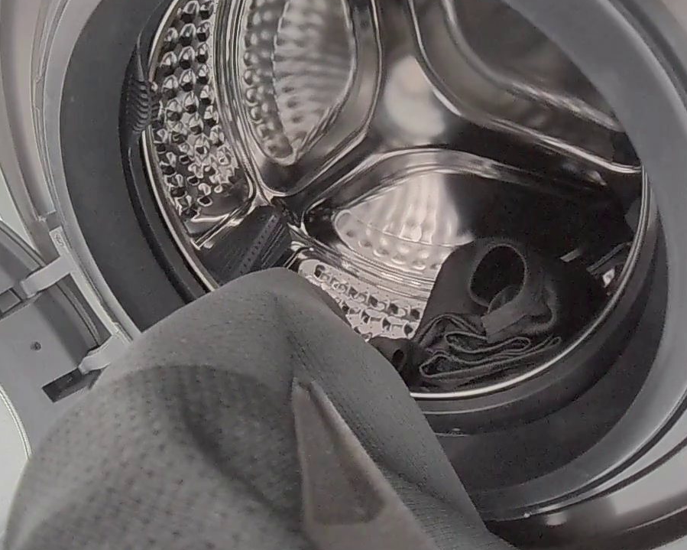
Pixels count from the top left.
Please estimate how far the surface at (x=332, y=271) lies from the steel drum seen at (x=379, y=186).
13.9 centimeters
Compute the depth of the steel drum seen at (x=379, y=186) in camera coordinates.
45.4 centimeters
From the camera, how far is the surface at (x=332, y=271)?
53.8 centimeters
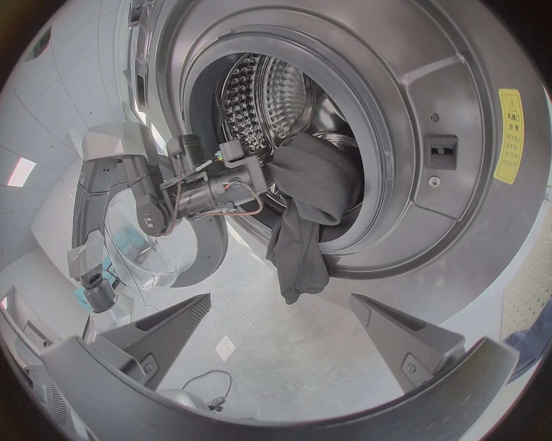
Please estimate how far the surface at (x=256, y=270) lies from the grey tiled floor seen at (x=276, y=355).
40.2 centimeters
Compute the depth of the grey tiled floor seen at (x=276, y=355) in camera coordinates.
37.8 centimeters
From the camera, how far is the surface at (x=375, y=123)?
7.1 centimeters
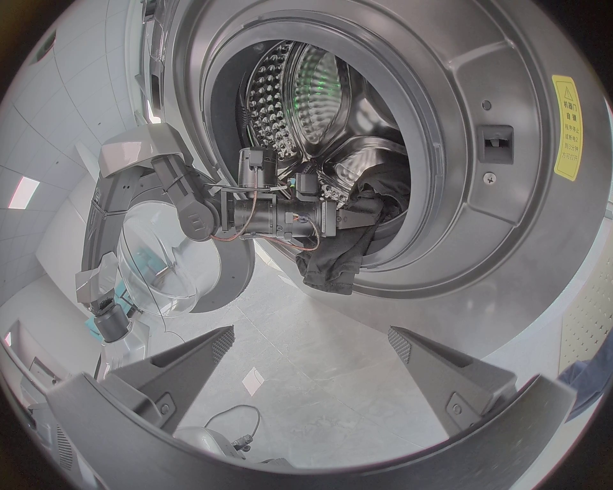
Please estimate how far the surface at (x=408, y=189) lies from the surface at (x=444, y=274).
12.8 centimeters
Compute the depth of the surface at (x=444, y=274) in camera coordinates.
14.5 centimeters
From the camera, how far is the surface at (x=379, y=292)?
26.2 centimeters
